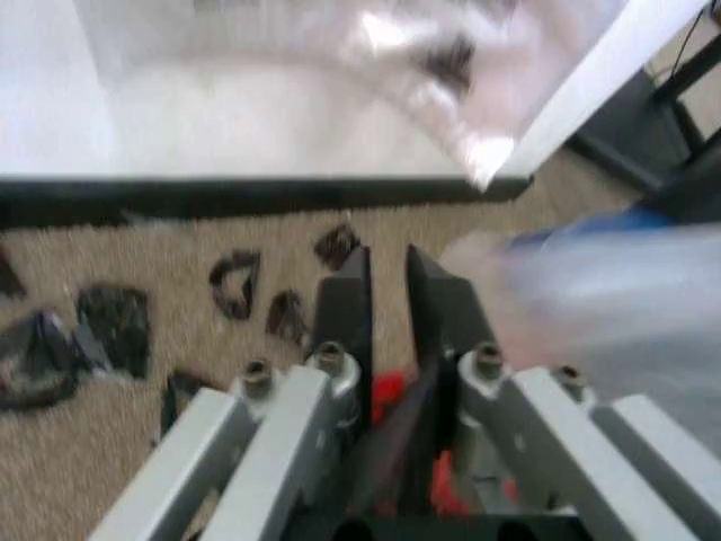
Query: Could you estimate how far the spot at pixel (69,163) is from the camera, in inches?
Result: 12
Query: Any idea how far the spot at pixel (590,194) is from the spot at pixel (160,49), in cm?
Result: 96
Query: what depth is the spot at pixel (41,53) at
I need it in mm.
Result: 226
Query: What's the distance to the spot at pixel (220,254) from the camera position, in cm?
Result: 40
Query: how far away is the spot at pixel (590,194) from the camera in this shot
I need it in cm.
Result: 88
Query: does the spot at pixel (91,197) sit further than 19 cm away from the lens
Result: Yes.
